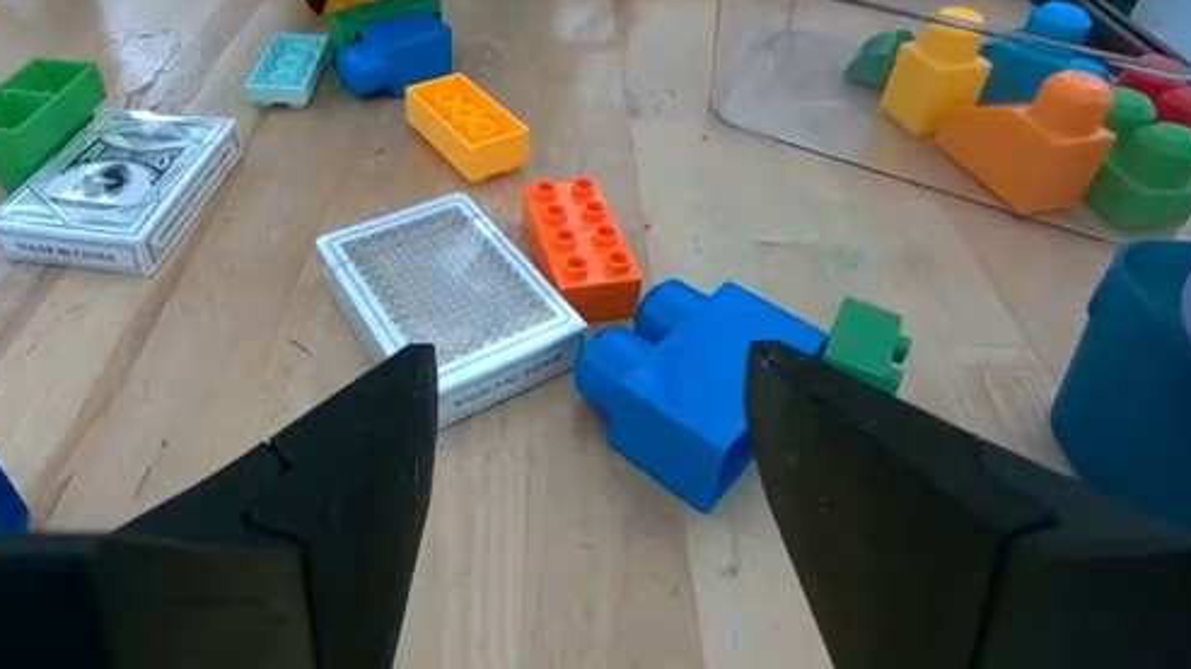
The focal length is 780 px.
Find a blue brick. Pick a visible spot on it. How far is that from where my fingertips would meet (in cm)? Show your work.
Where the fingertips would meet: pixel (589, 370), depth ≈ 10.9 cm
Blue brick: pixel (658, 370), depth ≈ 23.8 cm
Forward = object depth − fingertip depth = 23.8 − 10.9 = 12.9 cm
Right of the fingertips ≈ 3.4 cm
Down from the fingertips ≈ 2.2 cm
Straight-line distance = √(forward² + right² + down²) = √(12.9² + 3.4² + 2.2²) = 13.5 cm
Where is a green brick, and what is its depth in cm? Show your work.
Position in the image: (866, 344)
Edges: (831, 328), (905, 358)
Size in the image = √((905 − 831)² + (358 − 328)²) = 80 px
Real size ≈ 2.6 cm
Distance from the camera = focal length × real size ÷ size in the image = 780 × 2.6 ÷ 80 = 25.4 cm
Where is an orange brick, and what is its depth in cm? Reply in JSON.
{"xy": [583, 254], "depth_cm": 29.6}
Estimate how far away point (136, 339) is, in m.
0.283
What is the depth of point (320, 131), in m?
0.395
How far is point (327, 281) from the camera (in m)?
0.301
